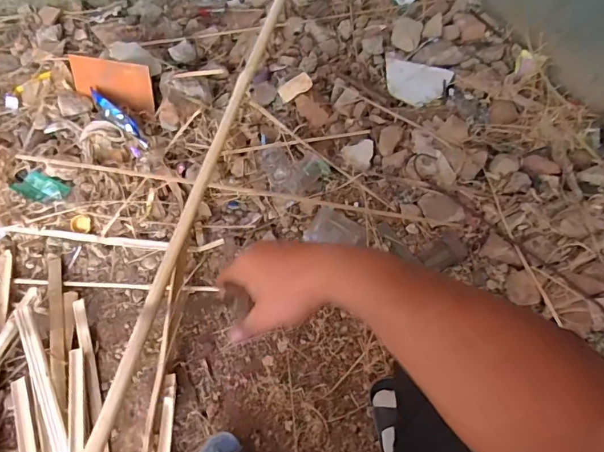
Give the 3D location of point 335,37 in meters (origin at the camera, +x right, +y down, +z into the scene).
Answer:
(0.087, -0.487, 1.110)

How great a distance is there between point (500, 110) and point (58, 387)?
108.3 cm

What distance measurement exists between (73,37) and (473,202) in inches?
42.56

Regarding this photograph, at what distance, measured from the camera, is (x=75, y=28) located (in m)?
1.163

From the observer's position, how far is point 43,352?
765mm

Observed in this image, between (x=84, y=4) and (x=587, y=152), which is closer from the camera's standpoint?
(x=587, y=152)

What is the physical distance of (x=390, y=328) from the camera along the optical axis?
33.3 cm

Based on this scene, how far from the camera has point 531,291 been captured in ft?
2.557

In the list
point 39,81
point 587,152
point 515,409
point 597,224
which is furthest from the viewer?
point 39,81

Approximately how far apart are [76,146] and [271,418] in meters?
0.700

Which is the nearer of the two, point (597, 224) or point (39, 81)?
point (597, 224)

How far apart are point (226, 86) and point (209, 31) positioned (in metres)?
0.196

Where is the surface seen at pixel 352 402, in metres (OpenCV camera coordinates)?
(0.090, 0.310, 0.758)

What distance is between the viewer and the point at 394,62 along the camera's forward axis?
1061 millimetres

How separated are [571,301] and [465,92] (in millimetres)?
531

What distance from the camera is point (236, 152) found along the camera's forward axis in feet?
3.120

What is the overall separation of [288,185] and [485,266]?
1.386 feet

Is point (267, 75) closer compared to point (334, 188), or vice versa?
point (334, 188)

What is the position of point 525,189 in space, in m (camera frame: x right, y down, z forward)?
(0.449, -0.073, 0.862)

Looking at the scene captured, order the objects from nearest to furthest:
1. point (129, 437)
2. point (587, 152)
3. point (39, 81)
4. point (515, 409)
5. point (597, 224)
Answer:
point (515, 409) → point (129, 437) → point (597, 224) → point (587, 152) → point (39, 81)

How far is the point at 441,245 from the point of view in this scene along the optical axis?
2.801ft

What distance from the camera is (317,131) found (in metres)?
0.989

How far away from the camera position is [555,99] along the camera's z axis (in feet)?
3.245
